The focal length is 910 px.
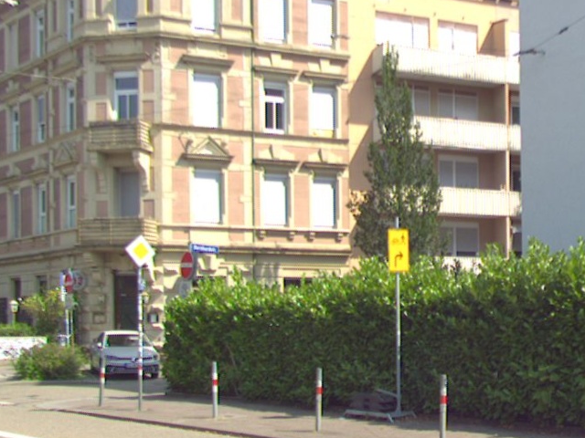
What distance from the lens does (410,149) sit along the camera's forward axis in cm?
3243

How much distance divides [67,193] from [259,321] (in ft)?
74.5

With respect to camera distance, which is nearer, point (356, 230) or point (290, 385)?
point (290, 385)

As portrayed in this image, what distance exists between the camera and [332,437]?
42.6ft

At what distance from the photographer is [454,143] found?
124ft

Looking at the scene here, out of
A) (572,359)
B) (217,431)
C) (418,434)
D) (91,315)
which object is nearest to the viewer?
(572,359)

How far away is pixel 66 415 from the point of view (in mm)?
18412

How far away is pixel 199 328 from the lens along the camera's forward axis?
18.6 m

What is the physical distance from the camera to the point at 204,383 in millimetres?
18228

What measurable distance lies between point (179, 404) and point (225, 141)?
59.4ft

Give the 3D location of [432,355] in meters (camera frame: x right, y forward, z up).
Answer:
(2.12, 13.57, -2.00)

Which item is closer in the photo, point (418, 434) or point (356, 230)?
point (418, 434)

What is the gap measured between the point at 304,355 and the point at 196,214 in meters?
20.3

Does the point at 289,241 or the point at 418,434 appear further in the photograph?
the point at 289,241

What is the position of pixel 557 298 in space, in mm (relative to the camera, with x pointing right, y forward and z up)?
(3544, 11862, -1024)

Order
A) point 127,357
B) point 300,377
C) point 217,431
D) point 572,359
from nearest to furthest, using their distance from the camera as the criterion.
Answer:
point 572,359
point 217,431
point 300,377
point 127,357

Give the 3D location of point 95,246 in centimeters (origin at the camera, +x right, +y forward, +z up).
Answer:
(-701, 3465, -107)

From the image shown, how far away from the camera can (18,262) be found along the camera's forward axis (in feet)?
135

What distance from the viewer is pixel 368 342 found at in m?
14.8

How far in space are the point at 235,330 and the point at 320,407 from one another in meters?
5.04

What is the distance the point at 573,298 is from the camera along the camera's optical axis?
1174cm

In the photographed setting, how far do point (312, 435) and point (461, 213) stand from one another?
25501 millimetres

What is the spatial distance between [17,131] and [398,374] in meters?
31.2
